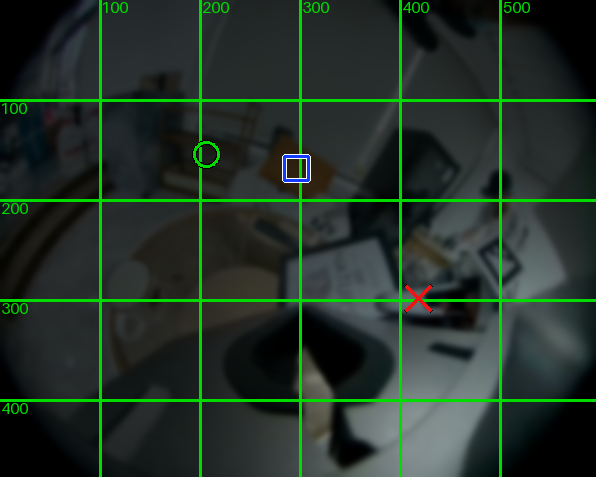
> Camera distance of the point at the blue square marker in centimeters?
Approx. 100.5 cm.
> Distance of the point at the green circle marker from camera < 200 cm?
Yep.
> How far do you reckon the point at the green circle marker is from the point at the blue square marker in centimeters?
Approx. 88.0 cm.
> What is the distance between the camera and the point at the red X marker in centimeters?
Approx. 11.9 cm.
